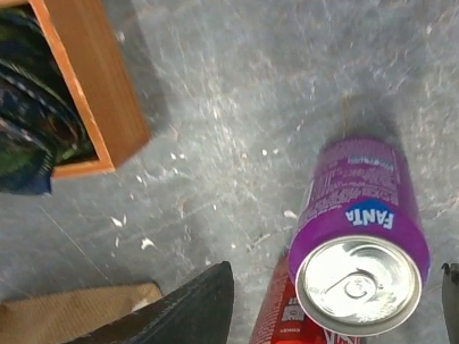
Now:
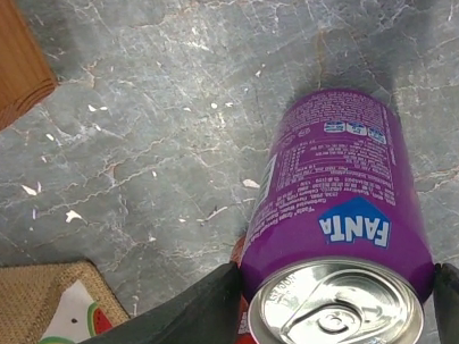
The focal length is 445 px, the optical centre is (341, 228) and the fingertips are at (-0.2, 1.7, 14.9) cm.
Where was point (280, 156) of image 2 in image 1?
[316, 181]
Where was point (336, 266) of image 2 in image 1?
[358, 243]
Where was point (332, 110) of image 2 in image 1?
[353, 150]
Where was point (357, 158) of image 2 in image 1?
[371, 177]
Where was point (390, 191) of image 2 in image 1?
[394, 197]
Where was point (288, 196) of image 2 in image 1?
[323, 201]
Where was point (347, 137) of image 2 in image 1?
[364, 166]
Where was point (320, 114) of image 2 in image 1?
[345, 152]
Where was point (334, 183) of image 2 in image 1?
[355, 191]
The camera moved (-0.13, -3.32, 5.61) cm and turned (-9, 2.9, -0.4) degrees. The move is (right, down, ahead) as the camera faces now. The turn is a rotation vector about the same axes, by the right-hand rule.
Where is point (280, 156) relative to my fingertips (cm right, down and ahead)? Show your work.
In image 1: (316, 181)
Lens distortion: small
With the camera's turn undone = (316, 181) rotated by (9, -2.9, 0.4) degrees = (293, 108)
Shift in y = 108 - 156 = -48 px
Pixels from centre = 108 - 228 = -120 px
Depth = (focal length * move down - pixels from centre * move ahead) / shift = (445 * (-3.32) - (-120) * 5.61) / (-48) = (-1477.4 - (-673.2)) / (-48) = -804.2 / (-48) = 16.8 cm
Right of the camera = (x - centre x) * depth / focal length = (280 - 341) * 16.8 / 445 = -2.3 cm
Down from the camera = (y - centre y) * depth / focal length = (156 - 228) * 16.8 / 445 = -2.7 cm
From the fingertips = (right, down, depth) - fingertips = (-2.3, -2.7, 16.8) - (-0.2, 1.7, 14.9) = (-2.1, -4.4, 1.9) cm
Would closing now pinch that exact spot? no
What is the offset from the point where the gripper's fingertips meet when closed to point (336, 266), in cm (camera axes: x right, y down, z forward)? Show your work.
In image 1: (358, 243)
Lens distortion: small
With the camera's turn undone = (358, 243) rotated by (9, -2.9, 0.4) degrees = (336, 173)
Shift in y = 173 - 266 = -93 px
Pixels from centre = 173 - 228 = -55 px
Depth = (focal length * move down - pixels from centre * move ahead) / shift = (445 * (-3.32) - (-55) * 5.61) / (-93) = (-1477.4 - (-308.55)) / (-93) = -1168.85 / (-93) = 12.6 cm
Right of the camera = (x - centre x) * depth / focal length = (336 - 341) * 12.6 / 445 = -0.1 cm
Down from the camera = (y - centre y) * depth / focal length = (266 - 228) * 12.6 / 445 = 1.1 cm
From the fingertips = (right, down, depth) - fingertips = (-0.1, 1.1, 12.6) - (-0.2, 1.7, 14.9) = (0.1, -0.6, -2.3) cm
Would closing now pinch that exact spot? no
